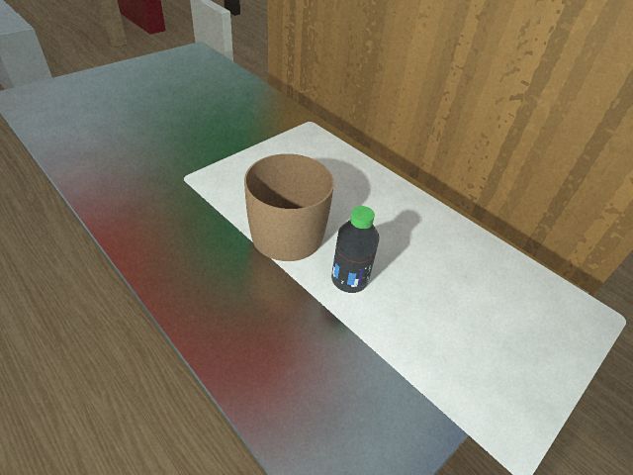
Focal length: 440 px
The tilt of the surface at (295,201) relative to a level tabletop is 84 degrees.
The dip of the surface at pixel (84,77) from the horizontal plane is 0 degrees.
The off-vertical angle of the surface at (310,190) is 3 degrees.
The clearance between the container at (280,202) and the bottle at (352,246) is 3.7 centimeters.
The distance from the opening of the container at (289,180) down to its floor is 10.5 centimeters.
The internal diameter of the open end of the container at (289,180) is 12.4 centimeters.
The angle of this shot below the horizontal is 46 degrees.
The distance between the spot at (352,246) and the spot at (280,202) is 20.8 centimeters.
